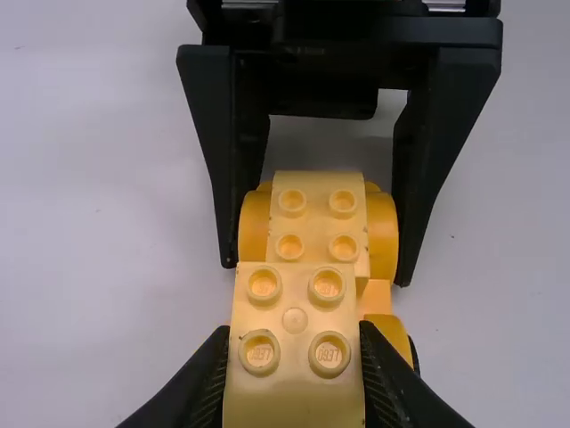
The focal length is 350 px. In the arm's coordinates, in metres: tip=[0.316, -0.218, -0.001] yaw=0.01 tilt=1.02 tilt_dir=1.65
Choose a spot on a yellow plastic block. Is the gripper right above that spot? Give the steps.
Yellow plastic block: pixel (294, 374)
Where the gripper would land: (294, 343)
Offset right in the picture ≈ 0.001 m
Offset up in the picture ≈ -0.010 m
Picture right, in the arm's axes = (cos(yaw), sin(yaw)) = (cos(0.01), sin(0.01)) = (1.000, 0.010)
Picture up, in the arm's axes = (-sin(yaw), cos(yaw)) = (-0.010, 1.000)
Move = offset right · picture right + offset up · picture up = 0.001 · (1.000, 0.010) + (-0.010) · (-0.010, 1.000) = (0.001, -0.010) m
Target = tip + move = (0.316, -0.218) + (0.001, -0.010) = (0.317, -0.228) m
Length of the move = √(0.001² + (-0.010)²) = 0.010 m
Lined up (within 0.02 m)? 0.010 < 0.02, so yes
